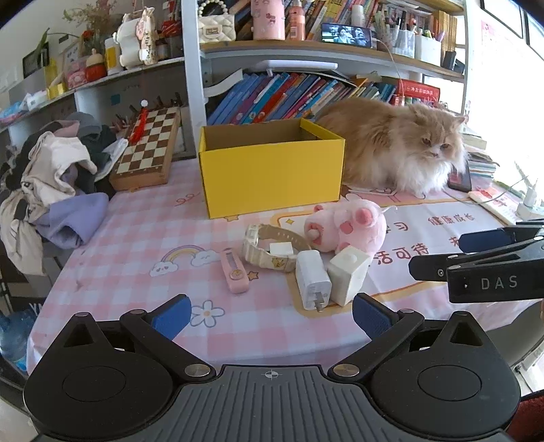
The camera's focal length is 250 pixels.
<question>the pink plush toy located at (350,228) further than 30 inches from cam</question>
<answer>no</answer>
<question>Depth estimate for the white plug charger located at (313,284), please. Don't use digits.</question>
<answer>nine inches</answer>
<question>Looking at this photo, what's the depth of the yellow cardboard box located at (272,173)? Don't use digits.</question>
<answer>fifteen inches</answer>
<question>How much distance separates the camera from the fluffy orange cat located at (398,150)? Don't use digits.</question>
<answer>seventeen inches</answer>
<question>The spot at pixel (317,30) closer than 13 inches to the lens?</question>
<answer>no</answer>
<question>Tell me the distance from the viewpoint to the white cube located at (349,274). Don't use digits.</question>
<answer>nine inches</answer>
<question>Looking at this photo, would you say the pink stick-shaped gadget located at (234,270) is nearer to the camera than the chessboard located at (150,150)?</question>
<answer>yes</answer>
